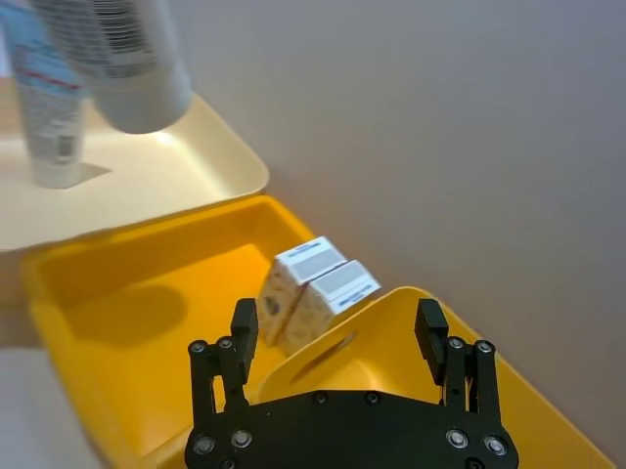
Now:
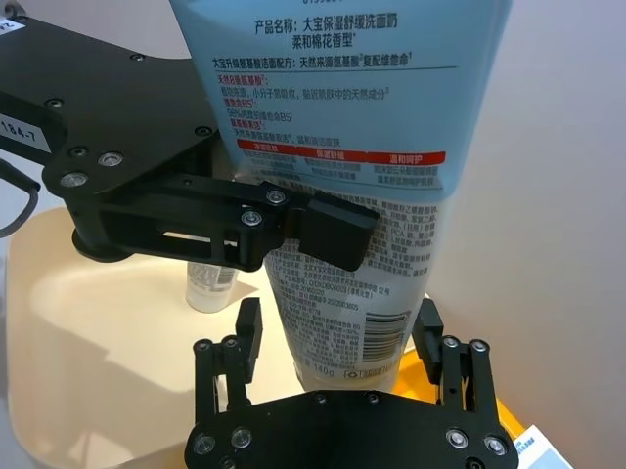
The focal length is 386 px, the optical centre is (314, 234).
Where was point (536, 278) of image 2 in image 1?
[329, 127]
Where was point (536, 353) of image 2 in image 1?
[334, 189]
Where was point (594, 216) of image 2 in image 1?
[358, 64]
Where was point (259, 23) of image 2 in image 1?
out of view
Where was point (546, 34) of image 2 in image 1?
out of view
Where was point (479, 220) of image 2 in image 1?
[290, 85]
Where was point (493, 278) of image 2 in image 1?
[303, 134]
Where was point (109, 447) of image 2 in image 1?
out of view
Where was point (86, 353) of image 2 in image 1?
out of view
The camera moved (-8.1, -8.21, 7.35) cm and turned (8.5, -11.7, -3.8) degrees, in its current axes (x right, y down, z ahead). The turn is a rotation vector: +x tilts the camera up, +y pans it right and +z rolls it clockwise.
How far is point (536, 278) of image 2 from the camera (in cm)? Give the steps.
In image 1: (329, 127)
Lens distortion: small
With the camera's turn undone = (329, 127) rotated by (-8.5, 11.7, 3.8) degrees = (413, 188)
Shift in x = 413 - 536 = -123 px
Pixels from centre = 413 - 314 = 99 px
Depth = (focal length * move right - pixels from centre * move ahead) / shift = (386 * (-8.1) - 99 * 7.35) / (-123) = (-3126.6 - 727.65) / (-123) = -3854.25 / (-123) = 31.3 cm
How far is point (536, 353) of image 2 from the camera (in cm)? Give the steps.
In image 1: (334, 189)
Lens distortion: small
With the camera's turn undone = (334, 189) rotated by (-8.5, 11.7, 3.8) degrees = (416, 250)
Shift in x = 416 - 536 = -120 px
Pixels from centre = 416 - 314 = 102 px
Depth = (focal length * move right - pixels from centre * move ahead) / shift = (386 * (-8.1) - 102 * 7.35) / (-120) = (-3126.6 - 749.7) / (-120) = -3876.3 / (-120) = 32.3 cm
